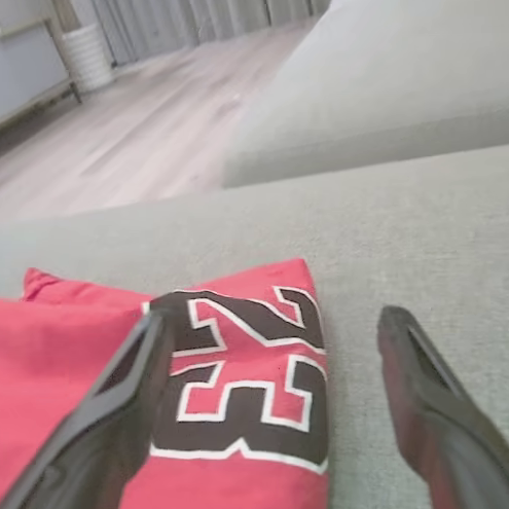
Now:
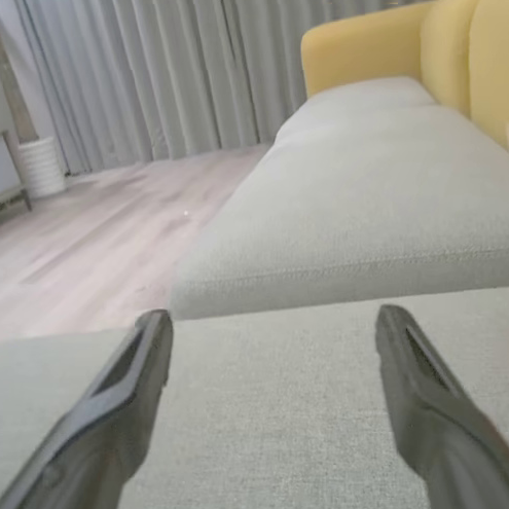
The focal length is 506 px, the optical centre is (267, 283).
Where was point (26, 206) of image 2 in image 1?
[76, 100]
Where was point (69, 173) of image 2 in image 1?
[115, 63]
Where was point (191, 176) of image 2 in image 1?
[240, 58]
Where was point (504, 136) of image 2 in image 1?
out of view
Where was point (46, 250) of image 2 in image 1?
[100, 143]
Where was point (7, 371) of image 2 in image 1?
[67, 238]
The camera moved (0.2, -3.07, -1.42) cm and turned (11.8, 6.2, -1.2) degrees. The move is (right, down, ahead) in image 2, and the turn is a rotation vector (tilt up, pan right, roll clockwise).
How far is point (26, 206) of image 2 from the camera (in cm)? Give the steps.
Match in image 1: (76, 100)
Lens distortion: small
Without the rotation = (76, 100) rotated by (-11.8, -6.2, 1.2) degrees = (25, 201)
Disparity in y = 201 - 206 = -5 px, too small to triangulate
Estimated depth ≈ 328.8 cm
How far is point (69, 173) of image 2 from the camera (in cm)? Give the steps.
Match in image 1: (115, 63)
Lens distortion: small
Without the rotation = (115, 63) rotated by (-11.8, -6.2, 1.2) degrees = (69, 169)
Disparity in y = 169 - 173 = -4 px, too small to triangulate
Estimated depth ≈ 418.1 cm
